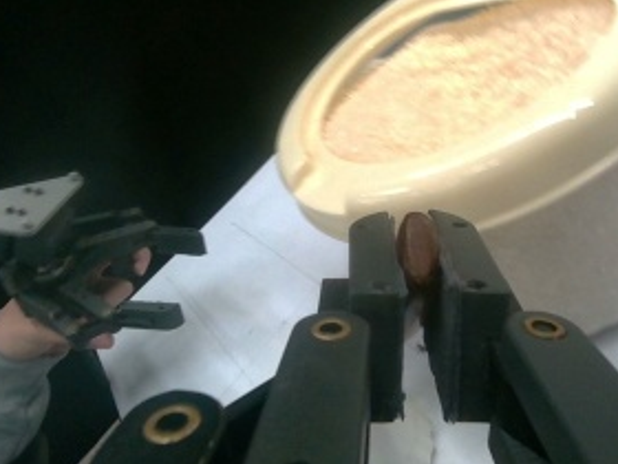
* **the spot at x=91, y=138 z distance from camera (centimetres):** 115.4
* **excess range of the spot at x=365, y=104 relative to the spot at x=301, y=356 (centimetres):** 18.1
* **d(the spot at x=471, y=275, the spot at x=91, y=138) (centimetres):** 121.4
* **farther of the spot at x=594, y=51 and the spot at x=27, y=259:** spot at x=27, y=259
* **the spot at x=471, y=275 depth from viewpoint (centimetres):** 7.8
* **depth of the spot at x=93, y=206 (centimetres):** 119.8
